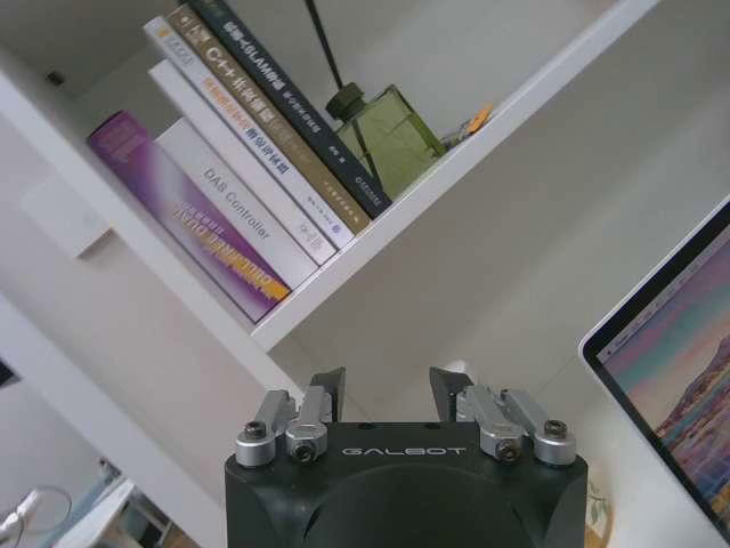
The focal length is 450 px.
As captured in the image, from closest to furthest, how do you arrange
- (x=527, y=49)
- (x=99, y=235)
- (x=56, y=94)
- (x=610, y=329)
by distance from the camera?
(x=610, y=329)
(x=56, y=94)
(x=99, y=235)
(x=527, y=49)

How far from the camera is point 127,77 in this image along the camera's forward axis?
0.522 m

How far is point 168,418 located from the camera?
556mm

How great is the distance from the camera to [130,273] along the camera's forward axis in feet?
1.777

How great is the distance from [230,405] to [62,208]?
0.309m

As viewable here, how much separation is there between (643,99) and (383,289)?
47.3 centimetres

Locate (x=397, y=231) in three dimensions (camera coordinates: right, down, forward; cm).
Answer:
(2.4, -3.8, 34.5)

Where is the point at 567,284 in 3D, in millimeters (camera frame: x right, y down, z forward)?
(285, 6, 636)

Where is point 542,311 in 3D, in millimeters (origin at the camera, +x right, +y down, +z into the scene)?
(247, 43, 631)

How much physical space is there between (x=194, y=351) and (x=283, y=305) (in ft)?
0.903

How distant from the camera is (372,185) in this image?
394mm

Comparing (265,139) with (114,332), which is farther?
(114,332)

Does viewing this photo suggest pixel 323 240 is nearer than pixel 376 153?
Yes

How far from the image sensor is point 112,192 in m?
0.306

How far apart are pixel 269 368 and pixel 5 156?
0.442m

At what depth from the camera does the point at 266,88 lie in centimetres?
37.5

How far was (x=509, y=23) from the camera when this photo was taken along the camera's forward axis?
60.9 centimetres

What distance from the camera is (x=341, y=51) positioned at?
57.0 cm

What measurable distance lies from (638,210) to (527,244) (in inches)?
7.22

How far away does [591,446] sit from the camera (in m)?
0.492

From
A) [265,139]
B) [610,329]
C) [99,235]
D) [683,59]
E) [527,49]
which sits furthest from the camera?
[683,59]

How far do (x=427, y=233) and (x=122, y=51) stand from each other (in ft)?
1.374

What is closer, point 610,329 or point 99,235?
point 610,329
